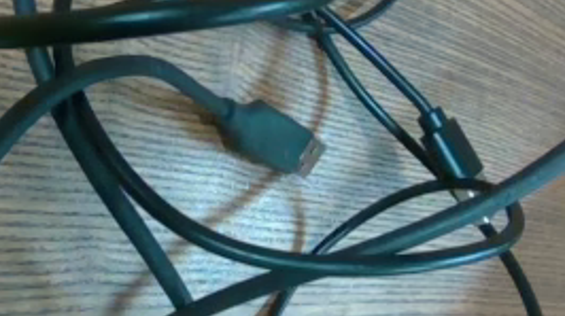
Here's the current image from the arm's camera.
Operator: Teleop here, how wide is the small plug seen at (x=264, y=136) so I can set the jaws, in inches?
Robot: 0.6 inches
